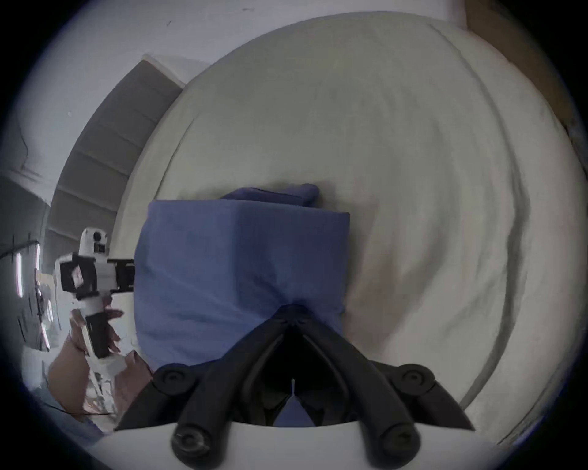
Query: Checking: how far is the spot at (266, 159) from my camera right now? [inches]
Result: 6.0
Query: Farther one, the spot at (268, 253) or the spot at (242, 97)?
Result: spot at (242, 97)
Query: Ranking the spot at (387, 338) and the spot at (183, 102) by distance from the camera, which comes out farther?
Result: spot at (183, 102)
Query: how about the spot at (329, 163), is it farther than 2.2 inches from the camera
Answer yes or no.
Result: yes
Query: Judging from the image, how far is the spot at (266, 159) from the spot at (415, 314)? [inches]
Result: 6.6
